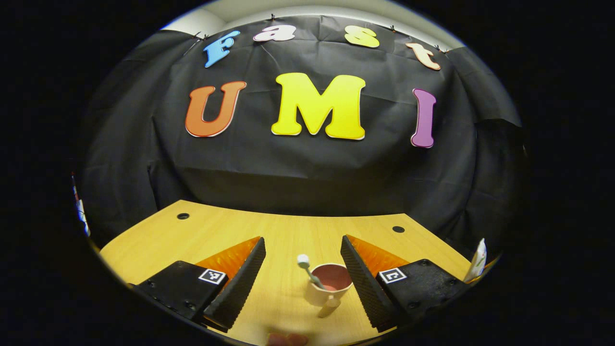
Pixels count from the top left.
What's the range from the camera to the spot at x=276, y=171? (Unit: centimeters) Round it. 57 cm
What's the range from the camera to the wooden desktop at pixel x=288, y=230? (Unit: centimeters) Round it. 44 cm
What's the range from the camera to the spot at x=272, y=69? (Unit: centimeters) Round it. 49 cm
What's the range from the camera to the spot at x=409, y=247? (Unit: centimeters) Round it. 33 cm
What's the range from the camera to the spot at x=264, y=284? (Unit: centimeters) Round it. 22 cm
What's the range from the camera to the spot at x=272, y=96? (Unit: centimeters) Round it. 52 cm
